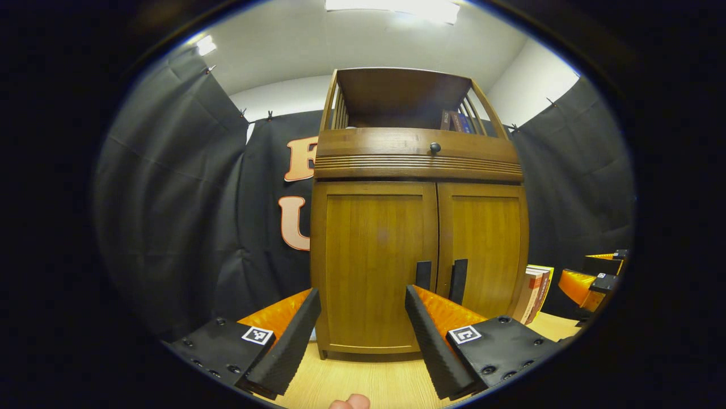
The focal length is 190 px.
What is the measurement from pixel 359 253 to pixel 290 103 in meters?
1.510

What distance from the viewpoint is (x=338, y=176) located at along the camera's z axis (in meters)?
0.401

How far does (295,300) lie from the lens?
12.0cm

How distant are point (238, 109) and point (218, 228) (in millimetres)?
883

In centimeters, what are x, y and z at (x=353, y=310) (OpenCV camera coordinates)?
(-2.1, 26.9, 35.9)

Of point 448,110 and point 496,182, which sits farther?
point 448,110

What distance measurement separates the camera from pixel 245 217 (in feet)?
2.891

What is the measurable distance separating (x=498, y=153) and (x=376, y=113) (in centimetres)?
66.5

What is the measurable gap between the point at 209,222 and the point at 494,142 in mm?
1198

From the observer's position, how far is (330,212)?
392 millimetres

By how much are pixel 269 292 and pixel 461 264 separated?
1039mm

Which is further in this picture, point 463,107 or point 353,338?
point 463,107

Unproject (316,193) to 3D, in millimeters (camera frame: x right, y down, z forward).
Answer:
(-103, -37, 399)

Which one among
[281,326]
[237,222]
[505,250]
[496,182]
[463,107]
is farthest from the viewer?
[237,222]

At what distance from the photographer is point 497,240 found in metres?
0.331

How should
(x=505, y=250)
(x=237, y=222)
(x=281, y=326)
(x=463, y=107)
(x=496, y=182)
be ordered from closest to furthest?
(x=281, y=326), (x=505, y=250), (x=496, y=182), (x=463, y=107), (x=237, y=222)

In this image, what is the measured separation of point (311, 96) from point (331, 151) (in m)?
1.247

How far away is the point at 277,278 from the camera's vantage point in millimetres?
914

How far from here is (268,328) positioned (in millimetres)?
72

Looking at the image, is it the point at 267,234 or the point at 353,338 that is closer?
the point at 353,338

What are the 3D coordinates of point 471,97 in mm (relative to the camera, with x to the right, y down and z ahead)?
(529, -609, 602)

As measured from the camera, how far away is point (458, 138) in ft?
1.308

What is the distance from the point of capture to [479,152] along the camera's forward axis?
38.4 cm
